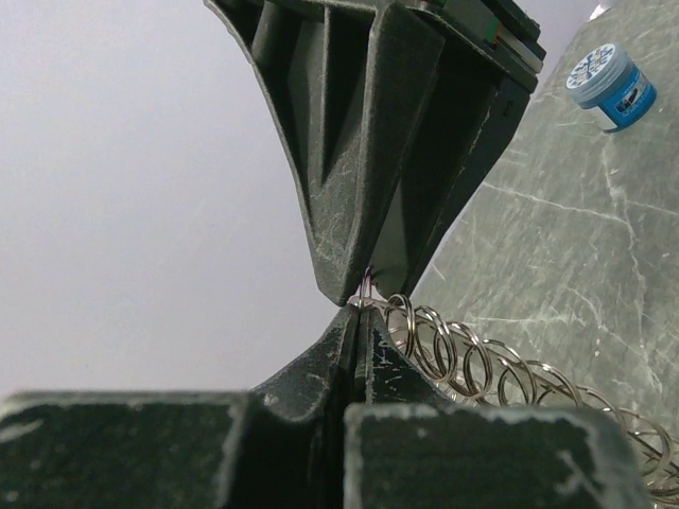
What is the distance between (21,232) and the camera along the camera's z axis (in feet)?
1.76

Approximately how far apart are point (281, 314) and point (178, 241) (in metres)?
0.16

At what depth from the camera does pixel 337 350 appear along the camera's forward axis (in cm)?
10.1

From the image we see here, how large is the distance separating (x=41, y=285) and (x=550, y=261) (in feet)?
1.83

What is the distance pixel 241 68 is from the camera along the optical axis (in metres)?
0.59

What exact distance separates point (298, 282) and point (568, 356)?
1.186 ft

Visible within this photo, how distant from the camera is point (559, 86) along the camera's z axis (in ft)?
2.16

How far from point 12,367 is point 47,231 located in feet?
0.51

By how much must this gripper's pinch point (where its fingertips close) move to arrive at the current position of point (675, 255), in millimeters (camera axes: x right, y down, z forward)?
(248, -18, 176)

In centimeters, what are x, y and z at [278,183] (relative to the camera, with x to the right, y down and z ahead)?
(-7.8, -9.2, 60.8)

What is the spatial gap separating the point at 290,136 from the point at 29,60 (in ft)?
1.72

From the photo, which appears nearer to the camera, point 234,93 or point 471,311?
point 471,311

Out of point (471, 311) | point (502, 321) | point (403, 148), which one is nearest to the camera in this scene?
point (403, 148)

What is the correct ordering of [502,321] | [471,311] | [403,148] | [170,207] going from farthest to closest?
1. [170,207]
2. [471,311]
3. [502,321]
4. [403,148]

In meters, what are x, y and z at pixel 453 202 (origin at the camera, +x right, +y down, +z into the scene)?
(0.037, -0.017, 0.145)

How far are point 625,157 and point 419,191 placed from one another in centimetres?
40.0

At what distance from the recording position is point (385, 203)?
0.413 feet

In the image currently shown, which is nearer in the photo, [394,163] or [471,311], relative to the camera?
[394,163]

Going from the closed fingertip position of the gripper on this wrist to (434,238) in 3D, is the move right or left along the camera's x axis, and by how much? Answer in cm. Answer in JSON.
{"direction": "right", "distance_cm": 2.3}

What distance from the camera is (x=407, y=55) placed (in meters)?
0.11

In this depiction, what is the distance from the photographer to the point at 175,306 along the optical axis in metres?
0.58

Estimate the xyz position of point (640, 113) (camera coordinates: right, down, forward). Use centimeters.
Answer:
(31.7, -14.8, 45.2)

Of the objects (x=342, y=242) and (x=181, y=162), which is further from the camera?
(x=181, y=162)

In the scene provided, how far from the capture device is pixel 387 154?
11.9cm

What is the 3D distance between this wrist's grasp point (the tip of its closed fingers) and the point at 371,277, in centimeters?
1.4

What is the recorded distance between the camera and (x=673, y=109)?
418mm

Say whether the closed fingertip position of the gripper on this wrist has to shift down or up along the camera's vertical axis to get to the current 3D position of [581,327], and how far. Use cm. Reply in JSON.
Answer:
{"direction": "down", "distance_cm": 4.2}
